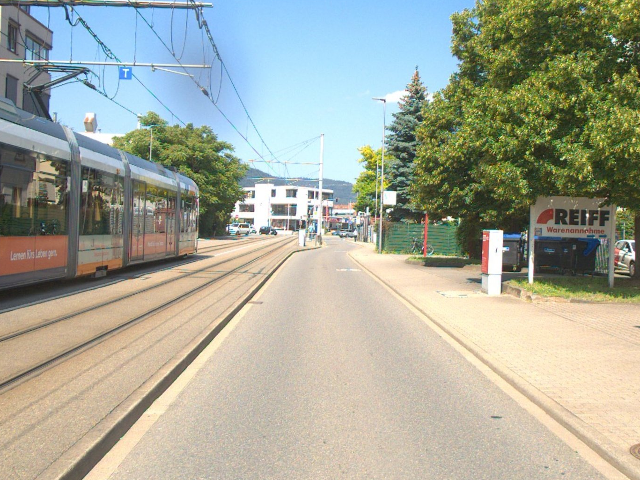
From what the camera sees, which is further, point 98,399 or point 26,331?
point 26,331

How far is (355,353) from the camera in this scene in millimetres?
9572

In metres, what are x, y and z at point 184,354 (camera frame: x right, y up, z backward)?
(-1.54, -1.23, -8.62)

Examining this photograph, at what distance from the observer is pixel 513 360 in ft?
29.5

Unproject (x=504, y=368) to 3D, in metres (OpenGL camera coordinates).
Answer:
(2.06, -1.37, -8.39)

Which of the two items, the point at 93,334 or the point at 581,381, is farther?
the point at 93,334

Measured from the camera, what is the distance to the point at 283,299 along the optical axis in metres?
16.7

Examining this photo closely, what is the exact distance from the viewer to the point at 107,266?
19202 mm

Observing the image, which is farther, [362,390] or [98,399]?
[362,390]

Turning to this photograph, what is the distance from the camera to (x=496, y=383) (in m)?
7.81

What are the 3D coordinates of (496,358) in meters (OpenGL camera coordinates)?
(2.13, -1.36, -9.09)

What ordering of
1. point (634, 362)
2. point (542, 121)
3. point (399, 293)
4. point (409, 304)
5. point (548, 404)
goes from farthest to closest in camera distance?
point (542, 121), point (399, 293), point (409, 304), point (634, 362), point (548, 404)

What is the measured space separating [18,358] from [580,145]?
13.5 m

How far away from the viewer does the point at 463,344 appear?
10.5 meters

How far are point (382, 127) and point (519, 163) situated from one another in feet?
94.9

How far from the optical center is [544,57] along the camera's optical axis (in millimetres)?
19321

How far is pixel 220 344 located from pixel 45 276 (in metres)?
6.02

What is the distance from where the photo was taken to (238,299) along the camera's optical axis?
15.4m

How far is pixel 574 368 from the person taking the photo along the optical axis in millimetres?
8379

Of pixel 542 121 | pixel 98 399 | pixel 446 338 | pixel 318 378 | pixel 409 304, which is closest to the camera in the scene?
pixel 98 399

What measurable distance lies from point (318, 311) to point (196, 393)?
729cm

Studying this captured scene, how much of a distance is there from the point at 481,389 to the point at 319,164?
214 ft

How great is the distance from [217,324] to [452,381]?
447cm
